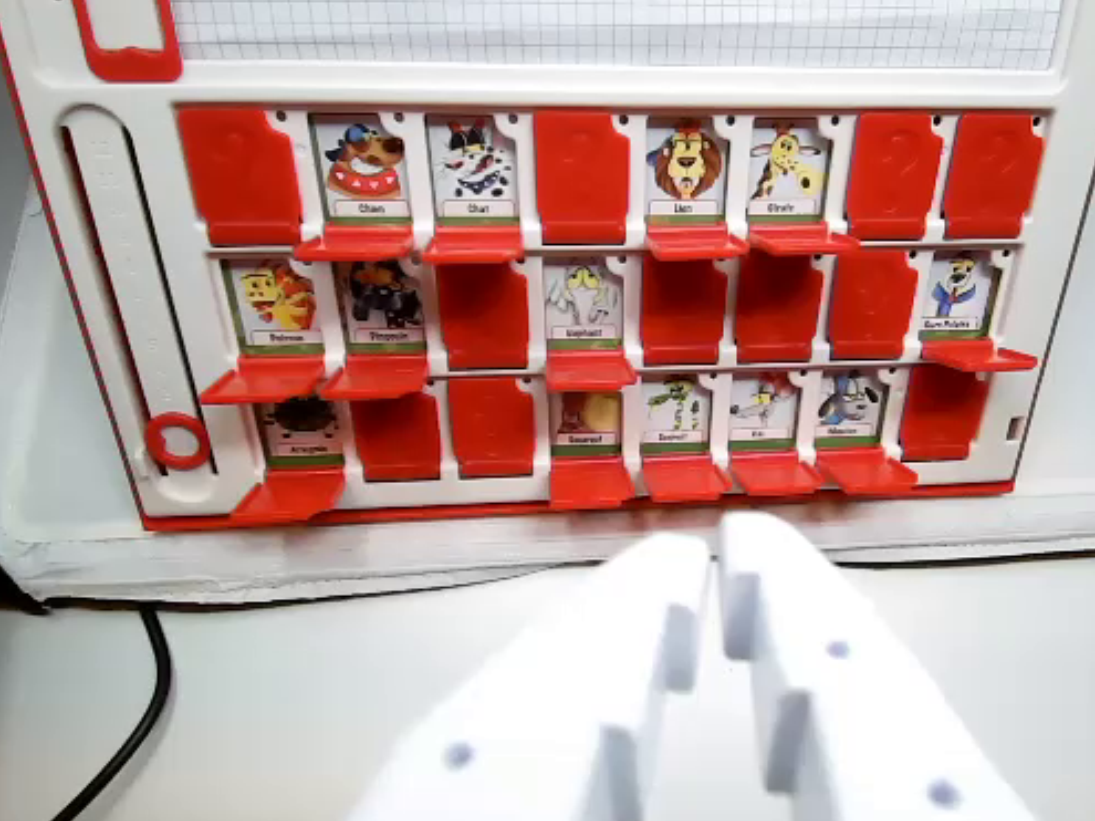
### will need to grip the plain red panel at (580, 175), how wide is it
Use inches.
Just about 1.1 inches.

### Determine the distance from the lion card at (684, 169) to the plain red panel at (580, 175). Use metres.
roughly 0.033 metres

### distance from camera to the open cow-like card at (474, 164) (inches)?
The depth is 9.0 inches.

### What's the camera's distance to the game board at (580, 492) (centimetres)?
It's roughly 25.8 centimetres from the lens.

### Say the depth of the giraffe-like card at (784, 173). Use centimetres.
Depth: 23.9 centimetres.

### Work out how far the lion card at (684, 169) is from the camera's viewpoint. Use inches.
9.3 inches.

